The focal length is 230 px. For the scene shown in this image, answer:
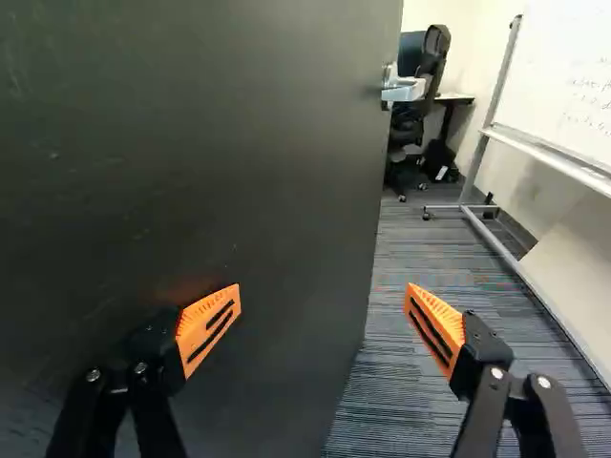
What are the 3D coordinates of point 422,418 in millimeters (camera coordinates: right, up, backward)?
(391, -645, -793)

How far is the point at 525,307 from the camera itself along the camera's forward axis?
1117 millimetres

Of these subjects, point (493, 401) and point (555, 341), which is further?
point (555, 341)

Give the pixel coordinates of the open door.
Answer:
(192, 172)

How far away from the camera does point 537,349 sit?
3.098ft

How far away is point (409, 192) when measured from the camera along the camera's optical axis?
2263 mm

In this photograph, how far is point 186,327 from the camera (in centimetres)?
12.7

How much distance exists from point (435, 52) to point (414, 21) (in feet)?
3.403

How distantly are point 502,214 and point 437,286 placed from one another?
962 millimetres

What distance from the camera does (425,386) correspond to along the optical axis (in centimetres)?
87.5

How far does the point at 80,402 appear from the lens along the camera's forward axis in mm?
88

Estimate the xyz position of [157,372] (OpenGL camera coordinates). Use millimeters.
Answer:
(-73, -63, -105)

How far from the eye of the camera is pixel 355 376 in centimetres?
92.5

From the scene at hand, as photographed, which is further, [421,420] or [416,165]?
[416,165]

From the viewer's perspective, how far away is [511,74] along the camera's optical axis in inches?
47.95

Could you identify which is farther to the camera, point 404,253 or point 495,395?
point 404,253

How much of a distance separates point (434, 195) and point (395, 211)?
0.523 meters

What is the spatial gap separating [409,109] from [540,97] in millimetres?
855
